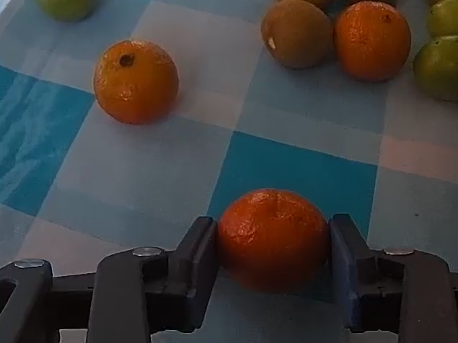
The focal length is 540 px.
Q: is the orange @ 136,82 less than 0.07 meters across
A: yes
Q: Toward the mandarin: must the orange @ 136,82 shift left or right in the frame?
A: right
